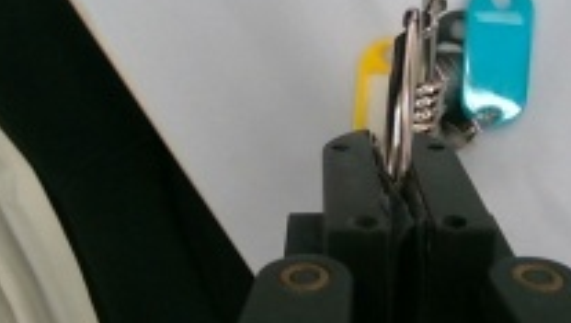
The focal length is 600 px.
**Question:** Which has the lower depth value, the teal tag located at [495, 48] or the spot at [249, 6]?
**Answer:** The teal tag located at [495, 48] is the nearer one.

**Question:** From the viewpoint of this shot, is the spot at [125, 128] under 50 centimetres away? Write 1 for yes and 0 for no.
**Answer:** 1

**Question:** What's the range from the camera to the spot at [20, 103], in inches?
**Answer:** The spot at [20, 103] sits about 14.2 inches away.

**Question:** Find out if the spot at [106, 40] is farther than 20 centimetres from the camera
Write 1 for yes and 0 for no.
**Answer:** 1

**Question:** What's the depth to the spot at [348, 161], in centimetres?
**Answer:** 10.9 centimetres.

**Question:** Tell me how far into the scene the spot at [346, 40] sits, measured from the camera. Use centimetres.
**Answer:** The camera is 21.4 centimetres from the spot at [346, 40].

